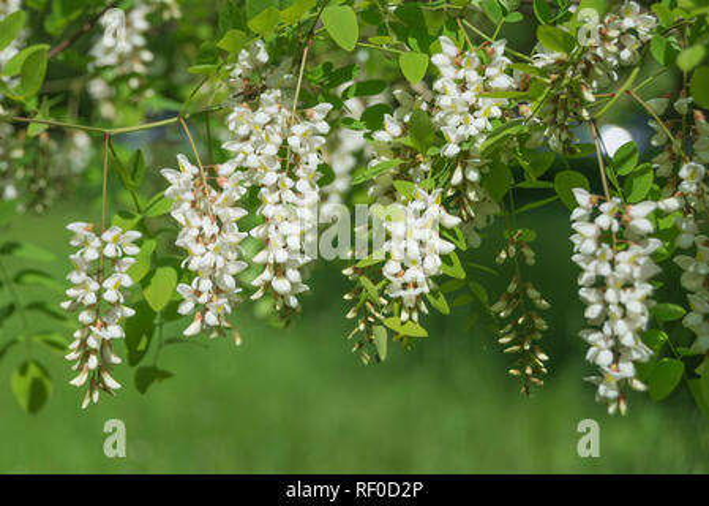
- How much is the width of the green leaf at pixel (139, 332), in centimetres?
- 1.7 cm.
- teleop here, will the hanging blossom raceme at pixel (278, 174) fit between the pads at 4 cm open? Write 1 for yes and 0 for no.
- 0
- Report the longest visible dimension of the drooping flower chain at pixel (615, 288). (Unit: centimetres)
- 11.4 cm.
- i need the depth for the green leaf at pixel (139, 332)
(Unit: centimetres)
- 67.9 cm.
